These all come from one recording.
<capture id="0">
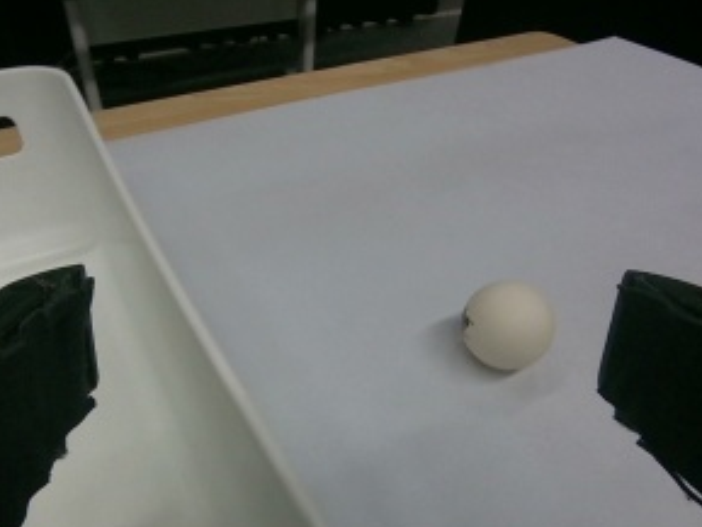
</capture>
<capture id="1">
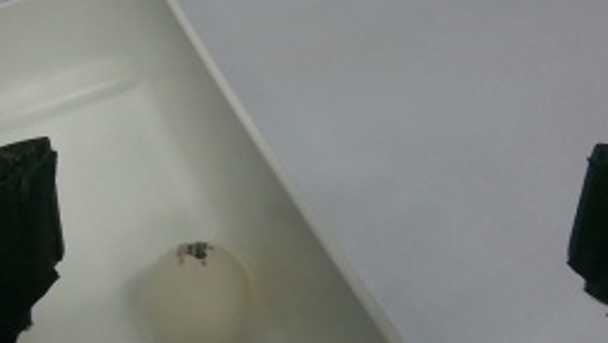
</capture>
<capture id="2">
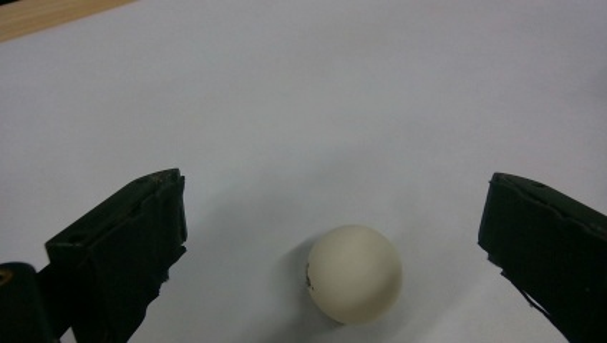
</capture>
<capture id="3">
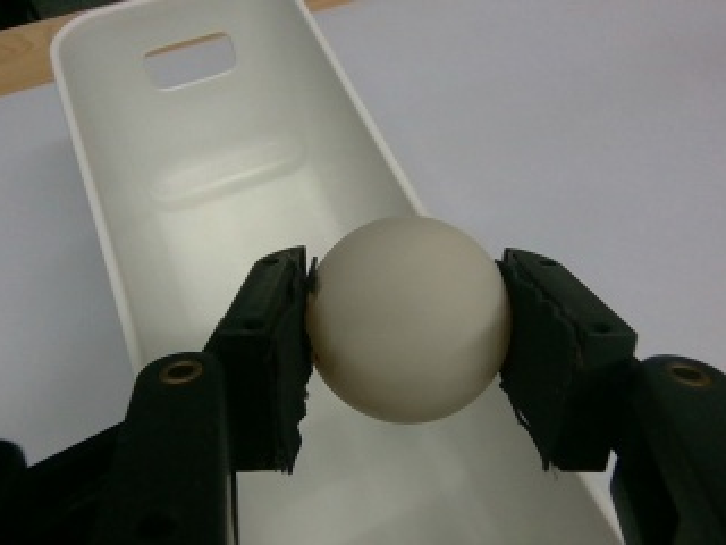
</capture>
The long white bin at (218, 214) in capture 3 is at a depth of 26.0 centimetres.
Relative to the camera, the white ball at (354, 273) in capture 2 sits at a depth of 11.8 centimetres.
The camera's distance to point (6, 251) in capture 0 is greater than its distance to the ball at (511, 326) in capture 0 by 3.6 centimetres.
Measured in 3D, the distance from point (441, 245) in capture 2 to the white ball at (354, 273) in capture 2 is 6.9 centimetres.
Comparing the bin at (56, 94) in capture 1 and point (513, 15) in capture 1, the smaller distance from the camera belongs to the bin at (56, 94) in capture 1.
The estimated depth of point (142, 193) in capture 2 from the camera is 7.3 centimetres.
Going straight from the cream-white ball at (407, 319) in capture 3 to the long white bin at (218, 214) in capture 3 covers 20.0 centimetres.
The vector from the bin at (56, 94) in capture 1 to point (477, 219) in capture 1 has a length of 22.1 centimetres.
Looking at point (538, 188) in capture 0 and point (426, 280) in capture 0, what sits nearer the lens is point (426, 280) in capture 0.
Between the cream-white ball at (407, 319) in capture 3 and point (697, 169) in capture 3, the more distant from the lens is point (697, 169) in capture 3.
